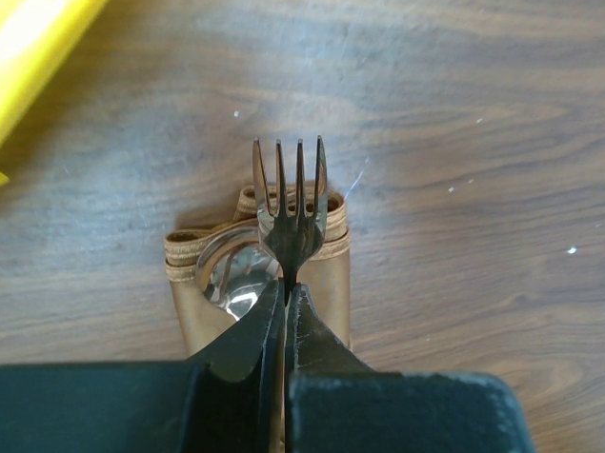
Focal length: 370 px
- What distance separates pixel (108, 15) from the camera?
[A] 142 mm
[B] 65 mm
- [A]
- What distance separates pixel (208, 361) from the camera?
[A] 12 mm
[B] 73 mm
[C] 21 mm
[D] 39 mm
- [B]
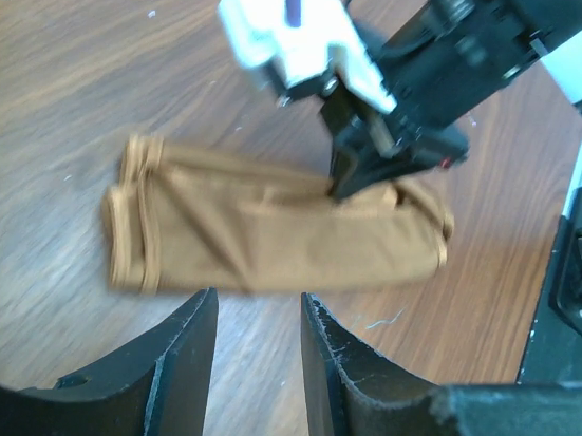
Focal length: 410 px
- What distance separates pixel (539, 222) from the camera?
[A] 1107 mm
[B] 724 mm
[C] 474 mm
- [C]
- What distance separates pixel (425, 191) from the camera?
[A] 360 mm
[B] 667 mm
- [A]
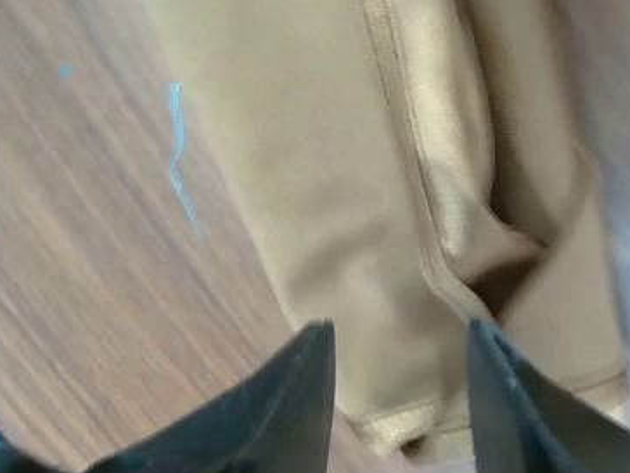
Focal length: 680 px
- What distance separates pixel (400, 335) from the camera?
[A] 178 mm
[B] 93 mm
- [A]
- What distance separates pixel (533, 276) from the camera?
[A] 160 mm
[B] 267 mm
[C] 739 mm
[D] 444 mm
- [A]
